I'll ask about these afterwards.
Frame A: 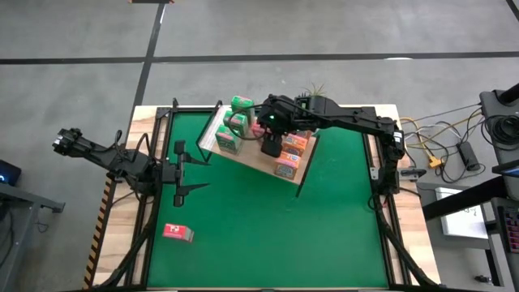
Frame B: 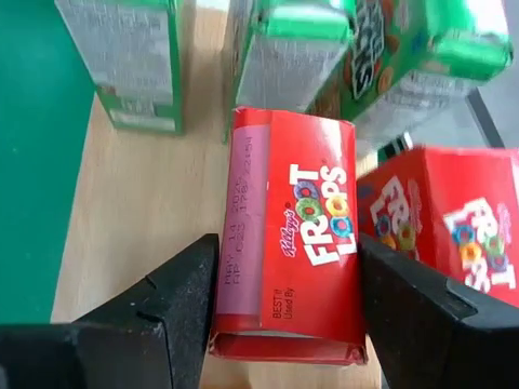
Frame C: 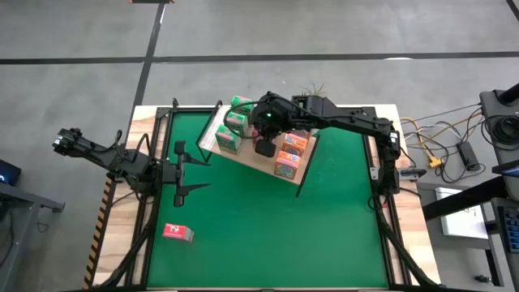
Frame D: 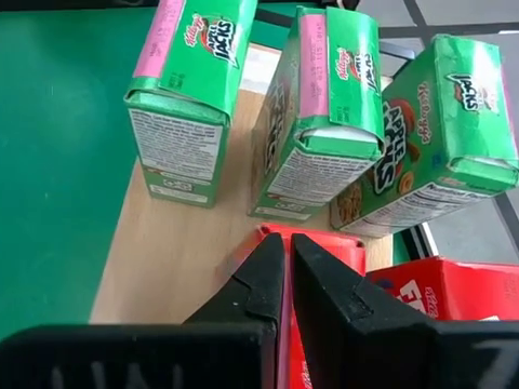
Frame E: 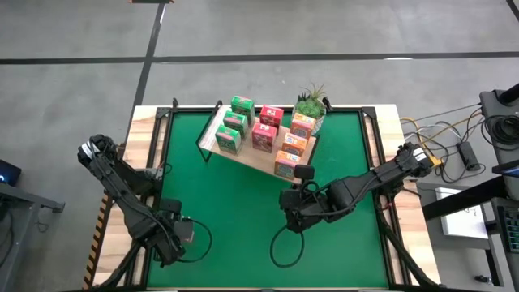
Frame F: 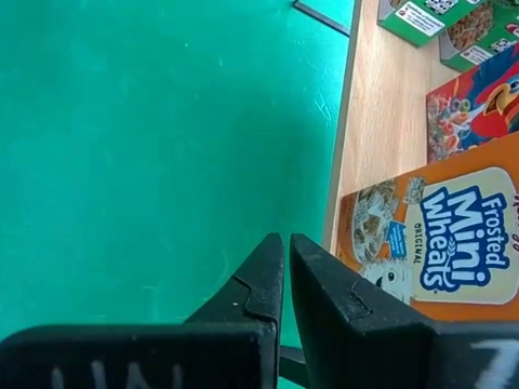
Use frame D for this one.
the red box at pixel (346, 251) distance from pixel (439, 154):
6.9 cm
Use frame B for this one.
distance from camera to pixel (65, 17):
12.0 cm
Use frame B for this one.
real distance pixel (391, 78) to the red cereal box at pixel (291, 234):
10.1 cm
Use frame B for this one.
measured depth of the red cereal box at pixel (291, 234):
9.1 cm
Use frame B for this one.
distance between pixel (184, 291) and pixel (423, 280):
5.0 cm
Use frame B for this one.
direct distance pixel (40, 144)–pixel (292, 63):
31.5 cm
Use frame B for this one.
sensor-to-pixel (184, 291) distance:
7.0 cm
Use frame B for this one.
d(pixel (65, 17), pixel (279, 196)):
9.9 cm
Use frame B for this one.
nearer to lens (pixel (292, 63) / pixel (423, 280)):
pixel (423, 280)
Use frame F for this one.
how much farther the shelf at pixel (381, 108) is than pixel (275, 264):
16.5 cm
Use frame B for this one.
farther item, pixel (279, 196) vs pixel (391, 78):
pixel (391, 78)
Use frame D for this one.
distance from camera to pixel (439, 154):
15.4 cm
